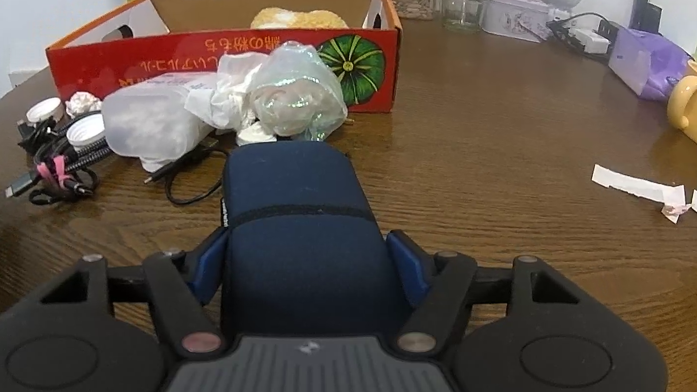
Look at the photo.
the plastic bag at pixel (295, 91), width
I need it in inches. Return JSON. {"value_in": 2.2}
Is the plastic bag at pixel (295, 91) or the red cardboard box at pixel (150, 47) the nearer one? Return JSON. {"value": "plastic bag"}
